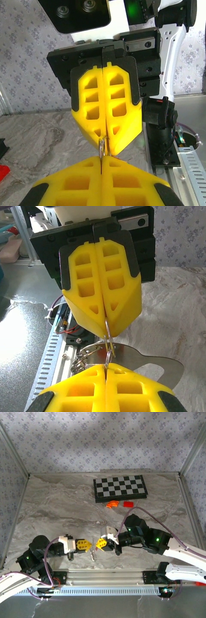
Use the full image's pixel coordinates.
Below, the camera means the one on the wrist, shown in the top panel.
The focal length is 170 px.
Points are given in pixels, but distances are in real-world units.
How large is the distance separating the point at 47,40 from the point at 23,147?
0.47 meters

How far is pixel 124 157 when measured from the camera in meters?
0.47

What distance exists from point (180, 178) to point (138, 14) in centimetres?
36.1

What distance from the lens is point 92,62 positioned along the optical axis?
134mm

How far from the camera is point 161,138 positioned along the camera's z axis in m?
0.46

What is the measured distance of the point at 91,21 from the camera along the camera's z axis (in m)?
0.12

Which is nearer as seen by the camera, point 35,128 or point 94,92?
point 94,92

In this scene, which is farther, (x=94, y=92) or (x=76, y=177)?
(x=94, y=92)

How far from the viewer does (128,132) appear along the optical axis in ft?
0.38

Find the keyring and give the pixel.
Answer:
[104, 146]

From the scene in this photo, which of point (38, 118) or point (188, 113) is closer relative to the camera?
point (188, 113)

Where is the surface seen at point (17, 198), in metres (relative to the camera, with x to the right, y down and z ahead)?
(-0.212, 0.236, 0.404)

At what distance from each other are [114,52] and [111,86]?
0.095 ft

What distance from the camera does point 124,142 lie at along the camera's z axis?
0.12 m

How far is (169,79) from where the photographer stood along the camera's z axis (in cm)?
42.0

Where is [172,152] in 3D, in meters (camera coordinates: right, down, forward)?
(0.186, 0.132, 0.453)

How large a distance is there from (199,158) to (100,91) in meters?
0.42

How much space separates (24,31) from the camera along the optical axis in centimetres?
73.7
